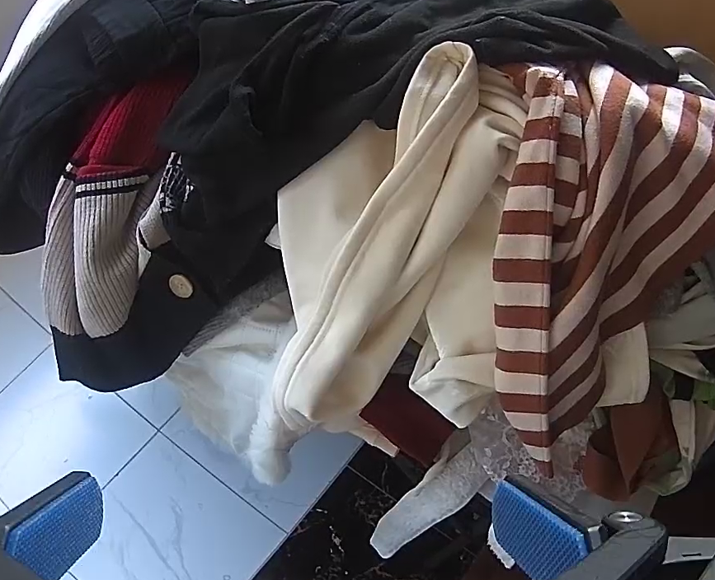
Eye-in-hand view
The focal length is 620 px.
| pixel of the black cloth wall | no black cloth wall in this image |
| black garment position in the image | <336, 61> |
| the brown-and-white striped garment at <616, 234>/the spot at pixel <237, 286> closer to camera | the brown-and-white striped garment at <616, 234> |
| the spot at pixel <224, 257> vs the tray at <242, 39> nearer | no tray in view |
